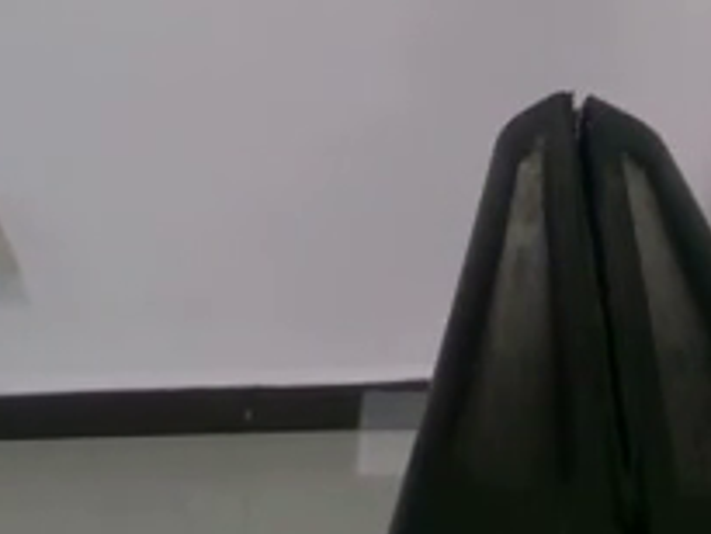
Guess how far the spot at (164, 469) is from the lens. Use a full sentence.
The photo places the spot at (164, 469) at a depth of 37.5 inches.
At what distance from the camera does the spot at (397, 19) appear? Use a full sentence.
The distance from the camera to the spot at (397, 19) is 25.0 inches.
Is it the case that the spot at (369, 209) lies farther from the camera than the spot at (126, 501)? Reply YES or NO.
NO
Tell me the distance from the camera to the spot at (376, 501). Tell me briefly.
The spot at (376, 501) sits 36.0 inches from the camera.
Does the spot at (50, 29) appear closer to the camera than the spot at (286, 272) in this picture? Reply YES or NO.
YES
